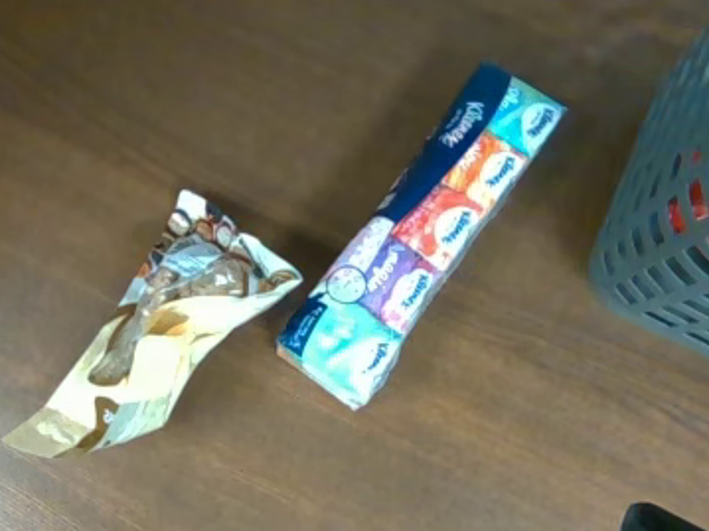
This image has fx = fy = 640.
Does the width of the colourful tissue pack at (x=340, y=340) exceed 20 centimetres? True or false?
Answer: false
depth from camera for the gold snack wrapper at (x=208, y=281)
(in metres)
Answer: 0.432
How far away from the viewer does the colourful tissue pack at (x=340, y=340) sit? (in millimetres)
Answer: 419
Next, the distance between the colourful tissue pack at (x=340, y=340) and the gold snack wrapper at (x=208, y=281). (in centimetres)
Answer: 9.7
